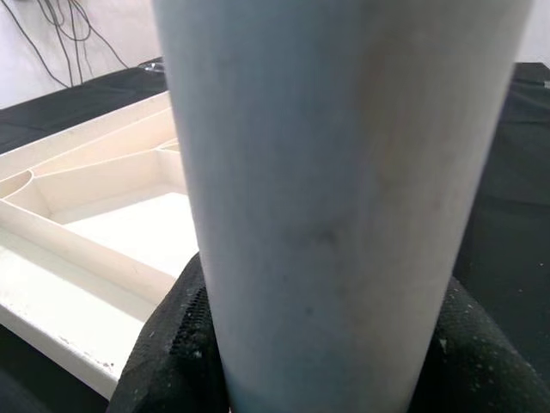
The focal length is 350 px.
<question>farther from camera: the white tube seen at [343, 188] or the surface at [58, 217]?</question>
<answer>The surface at [58, 217]</answer>
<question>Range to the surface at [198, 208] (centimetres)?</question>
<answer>About 6.0 centimetres</answer>
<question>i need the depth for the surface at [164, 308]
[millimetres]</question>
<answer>About 66 millimetres</answer>
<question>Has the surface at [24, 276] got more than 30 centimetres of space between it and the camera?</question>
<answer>No</answer>
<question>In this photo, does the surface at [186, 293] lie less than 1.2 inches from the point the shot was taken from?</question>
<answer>No</answer>
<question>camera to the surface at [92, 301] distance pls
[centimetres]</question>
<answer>About 18.6 centimetres</answer>
